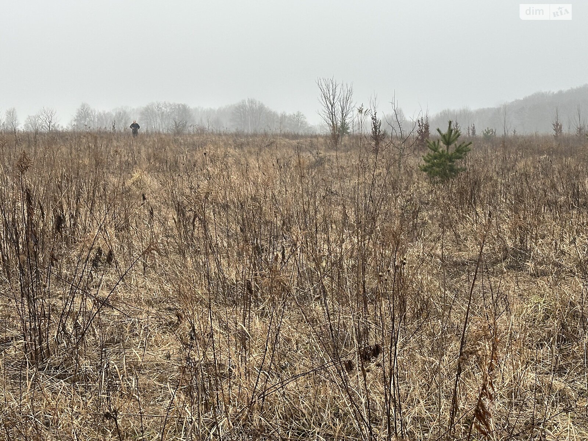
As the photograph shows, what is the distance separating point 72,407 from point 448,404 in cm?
170

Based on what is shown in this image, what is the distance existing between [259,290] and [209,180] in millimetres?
2786

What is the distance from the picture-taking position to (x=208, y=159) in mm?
10859

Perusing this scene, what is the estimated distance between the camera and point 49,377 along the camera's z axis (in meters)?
2.04

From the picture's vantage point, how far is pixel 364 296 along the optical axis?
224 cm

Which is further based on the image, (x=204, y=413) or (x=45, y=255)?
(x=45, y=255)

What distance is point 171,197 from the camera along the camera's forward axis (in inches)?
244

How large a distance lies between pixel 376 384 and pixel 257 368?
626 mm

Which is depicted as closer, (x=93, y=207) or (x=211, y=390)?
(x=211, y=390)

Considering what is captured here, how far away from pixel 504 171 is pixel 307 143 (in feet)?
30.7

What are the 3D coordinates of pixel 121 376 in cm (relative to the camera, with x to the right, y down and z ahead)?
(-92, 83, 202)

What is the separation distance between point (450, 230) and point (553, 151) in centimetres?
1270

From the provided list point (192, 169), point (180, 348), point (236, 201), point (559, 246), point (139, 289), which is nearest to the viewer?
point (180, 348)

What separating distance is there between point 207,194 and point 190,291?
0.79 meters

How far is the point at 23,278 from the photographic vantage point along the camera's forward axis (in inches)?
102

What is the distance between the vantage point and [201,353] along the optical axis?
2.20 metres

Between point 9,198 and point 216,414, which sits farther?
point 9,198

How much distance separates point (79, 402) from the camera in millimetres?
1762

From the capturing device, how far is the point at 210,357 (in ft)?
7.13

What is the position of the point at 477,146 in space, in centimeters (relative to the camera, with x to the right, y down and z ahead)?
(857, -347, 1769)

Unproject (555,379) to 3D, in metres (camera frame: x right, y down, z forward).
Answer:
(1.39, 0.84, 2.01)

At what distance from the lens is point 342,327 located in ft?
8.18

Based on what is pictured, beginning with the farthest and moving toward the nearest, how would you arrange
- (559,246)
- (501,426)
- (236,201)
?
(236,201) > (559,246) > (501,426)
